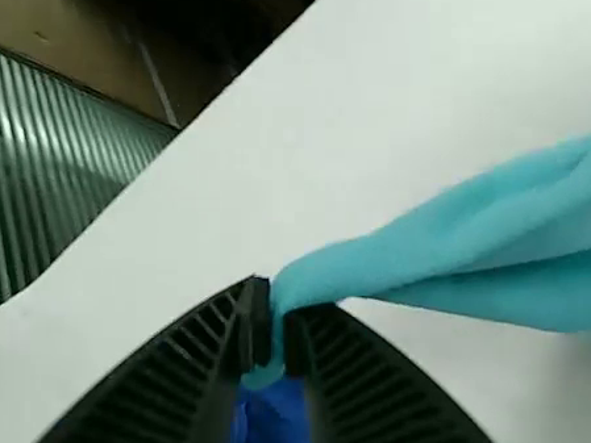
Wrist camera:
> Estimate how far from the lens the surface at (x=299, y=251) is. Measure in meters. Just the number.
0.45
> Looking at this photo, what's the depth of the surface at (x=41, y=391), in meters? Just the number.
0.59
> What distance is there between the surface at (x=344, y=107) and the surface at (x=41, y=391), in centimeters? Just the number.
41
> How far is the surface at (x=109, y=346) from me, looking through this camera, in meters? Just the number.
0.55
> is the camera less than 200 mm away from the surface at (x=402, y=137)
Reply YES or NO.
NO
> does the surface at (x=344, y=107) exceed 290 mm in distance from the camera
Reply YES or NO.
YES
